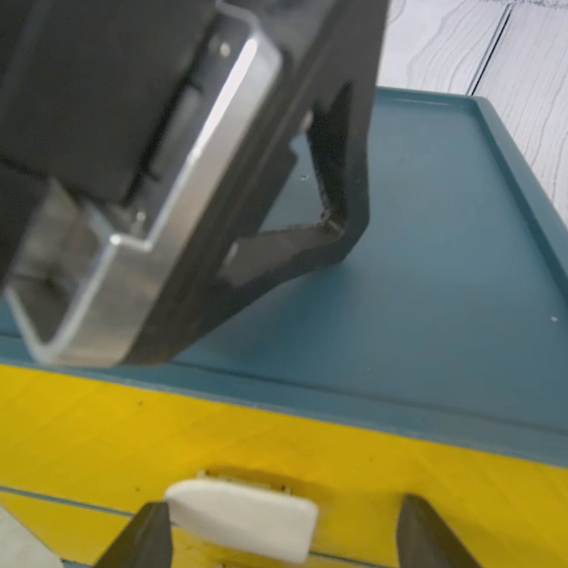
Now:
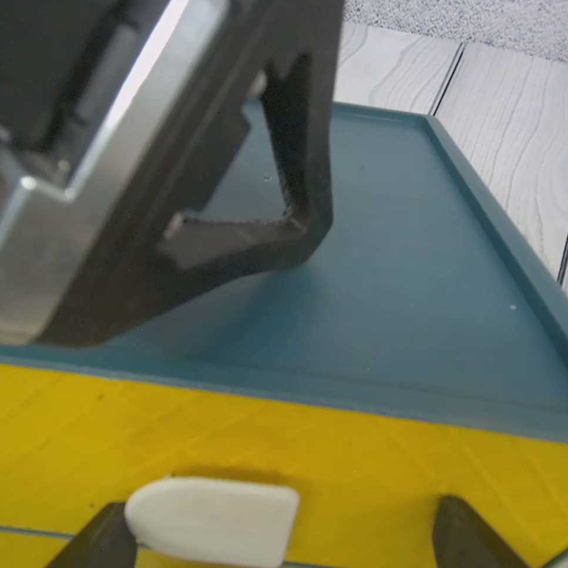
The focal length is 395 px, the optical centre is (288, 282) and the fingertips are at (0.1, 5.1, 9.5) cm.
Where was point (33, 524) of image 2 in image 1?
[89, 500]
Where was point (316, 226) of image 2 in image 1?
[353, 228]
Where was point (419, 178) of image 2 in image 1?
[463, 164]
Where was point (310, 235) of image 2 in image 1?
[347, 237]
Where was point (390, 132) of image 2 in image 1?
[436, 116]
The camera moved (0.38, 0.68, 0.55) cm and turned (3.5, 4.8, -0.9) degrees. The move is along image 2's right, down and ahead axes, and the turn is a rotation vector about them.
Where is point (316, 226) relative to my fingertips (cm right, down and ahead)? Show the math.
Same point in image 1: (353, 228)
Lens distortion: small
Corrected for the turn = (353, 228) rotated by (-3.5, -4.8, 0.9) degrees = (320, 254)
Shift in y = 254 - 226 = 28 px
Pixels from centre = 254 - 282 = -28 px
Depth = (focal length * move down - pixels from centre * move ahead) / shift = (395 * 0.68 - (-28) * 0.55) / 28 = (268.6 - (-15.4)) / 28 = 284 / 28 = 10.1 cm
Right of the camera = (x - centre x) * depth / focal length = (316 - 288) * 10.1 / 395 = 0.7 cm
Down from the camera = (y - centre y) * depth / focal length = (226 - 282) * 10.1 / 395 = -1.4 cm
From the fingertips = (right, down, depth) - fingertips = (0.7, -1.4, 10.1) - (0.1, 5.1, 9.5) = (0.6, -6.5, 0.6) cm
Between the fingers? no
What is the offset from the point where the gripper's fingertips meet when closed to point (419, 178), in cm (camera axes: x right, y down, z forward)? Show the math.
Same point in image 1: (463, 164)
Lens distortion: small
Corrected for the turn = (463, 164) rotated by (-3.5, -4.8, 0.9) degrees = (424, 196)
Shift in y = 196 - 178 = 18 px
Pixels from centre = 196 - 282 = -86 px
Depth = (focal length * move down - pixels from centre * move ahead) / shift = (395 * 0.68 - (-86) * 0.55) / 18 = (268.6 - (-47.3)) / 18 = 315.9 / 18 = 17.5 cm
Right of the camera ≈ 5.9 cm
Down from the camera ≈ -4.3 cm
From the fingertips = (right, down, depth) - fingertips = (5.9, -4.3, 17.5) - (0.1, 5.1, 9.5) = (5.8, -9.4, 8.0) cm
Between the fingers? no
